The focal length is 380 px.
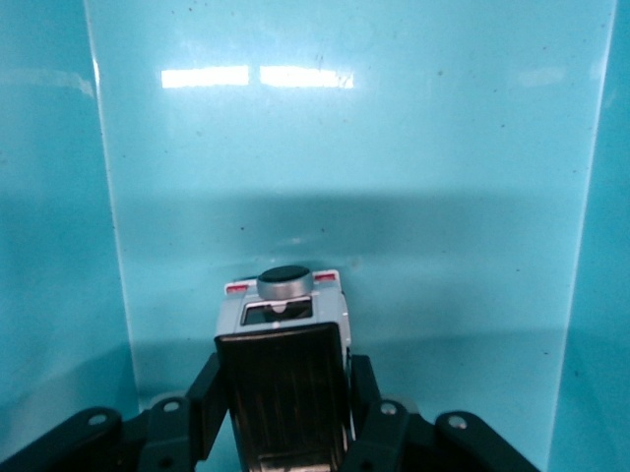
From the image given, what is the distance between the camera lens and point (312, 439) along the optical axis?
138 millimetres

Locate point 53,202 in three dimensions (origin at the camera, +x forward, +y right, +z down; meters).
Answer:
(0.133, -0.093, -0.013)

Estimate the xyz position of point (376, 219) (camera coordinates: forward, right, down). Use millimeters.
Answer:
(175, 27, -8)

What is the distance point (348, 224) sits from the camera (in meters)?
0.175

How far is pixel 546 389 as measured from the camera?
198 mm

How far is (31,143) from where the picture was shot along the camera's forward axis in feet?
0.405

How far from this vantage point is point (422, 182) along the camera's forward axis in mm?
172

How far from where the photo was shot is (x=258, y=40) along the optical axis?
0.516 feet

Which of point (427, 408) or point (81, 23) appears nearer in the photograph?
point (81, 23)

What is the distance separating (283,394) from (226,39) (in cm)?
14.2

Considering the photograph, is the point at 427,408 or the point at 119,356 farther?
the point at 427,408

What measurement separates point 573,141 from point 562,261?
0.057 meters

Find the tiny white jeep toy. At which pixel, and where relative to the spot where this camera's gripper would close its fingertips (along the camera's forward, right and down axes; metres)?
[282, 379], offset (-0.031, -0.002, -0.010)

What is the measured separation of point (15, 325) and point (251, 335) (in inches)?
2.84

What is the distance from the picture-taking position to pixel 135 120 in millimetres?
161

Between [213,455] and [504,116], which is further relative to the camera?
[213,455]

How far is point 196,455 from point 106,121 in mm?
136

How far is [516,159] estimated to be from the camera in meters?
0.172
